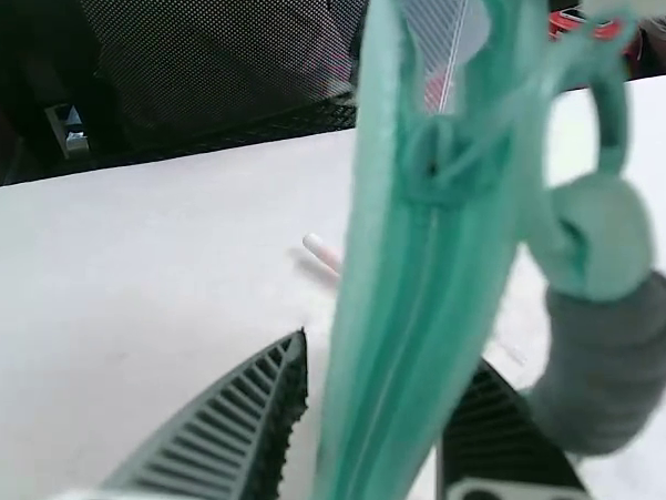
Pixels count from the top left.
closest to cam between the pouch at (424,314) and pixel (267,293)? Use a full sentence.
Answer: The pouch at (424,314) and pixel (267,293) differ in depth, and the closer of them is the pouch at (424,314).
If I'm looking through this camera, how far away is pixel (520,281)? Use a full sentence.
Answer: In camera coordinates, pixel (520,281) has a depth of 0.300 m.
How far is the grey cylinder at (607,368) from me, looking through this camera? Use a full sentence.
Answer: From the lens, the grey cylinder at (607,368) is about 0.078 m away.
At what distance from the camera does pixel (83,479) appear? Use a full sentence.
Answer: The z-distance from the camera to pixel (83,479) is 0.238 m.
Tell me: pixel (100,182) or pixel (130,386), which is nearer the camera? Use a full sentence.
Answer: Of pixel (100,182) and pixel (130,386), the shallower in depth is pixel (130,386).
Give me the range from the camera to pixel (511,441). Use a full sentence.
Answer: Relative to the camera, pixel (511,441) sits at a depth of 0.088 m.
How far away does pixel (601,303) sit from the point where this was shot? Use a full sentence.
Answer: In this image, the depth of pixel (601,303) is roughly 0.076 m.
